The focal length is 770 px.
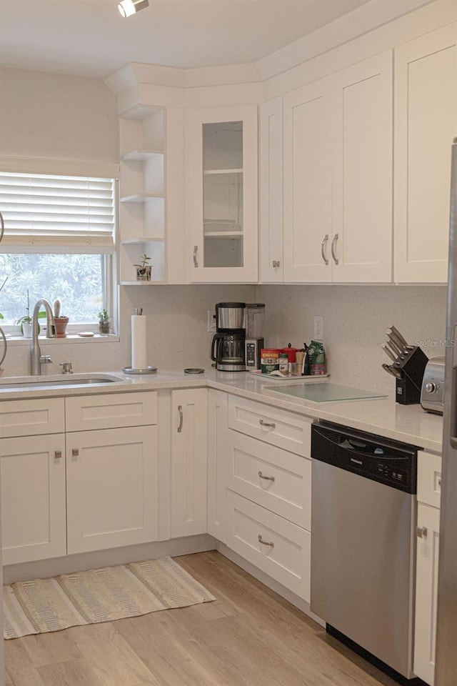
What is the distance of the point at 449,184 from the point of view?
262 centimetres

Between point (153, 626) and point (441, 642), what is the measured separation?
4.22ft

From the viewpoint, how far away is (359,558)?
8.71ft

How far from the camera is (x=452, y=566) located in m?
2.17

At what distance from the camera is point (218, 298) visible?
4.43 m

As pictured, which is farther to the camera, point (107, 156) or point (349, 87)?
point (107, 156)

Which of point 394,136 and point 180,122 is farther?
point 180,122

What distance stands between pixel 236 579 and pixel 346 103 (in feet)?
7.08

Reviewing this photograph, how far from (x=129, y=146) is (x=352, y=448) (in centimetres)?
225

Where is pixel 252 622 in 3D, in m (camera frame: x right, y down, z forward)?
(0.10, 1.13, 3.11)

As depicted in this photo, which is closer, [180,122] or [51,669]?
[51,669]

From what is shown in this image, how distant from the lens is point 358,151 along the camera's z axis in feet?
10.1

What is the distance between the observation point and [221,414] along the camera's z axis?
3.70 meters

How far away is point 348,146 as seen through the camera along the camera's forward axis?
3.14 m

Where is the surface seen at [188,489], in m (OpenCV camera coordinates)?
(-0.20, 0.73, 3.82)

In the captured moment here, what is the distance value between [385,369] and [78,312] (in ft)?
6.28

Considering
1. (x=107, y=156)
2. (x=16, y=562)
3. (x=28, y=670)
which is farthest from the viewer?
(x=107, y=156)

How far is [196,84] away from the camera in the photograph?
387cm

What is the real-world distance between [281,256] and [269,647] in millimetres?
1748

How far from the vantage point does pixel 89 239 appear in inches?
162

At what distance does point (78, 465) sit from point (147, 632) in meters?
0.87

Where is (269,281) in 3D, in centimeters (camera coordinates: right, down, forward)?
(20, -30, 380)

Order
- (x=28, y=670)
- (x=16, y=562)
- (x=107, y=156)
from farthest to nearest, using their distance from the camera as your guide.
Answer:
(x=107, y=156) → (x=16, y=562) → (x=28, y=670)
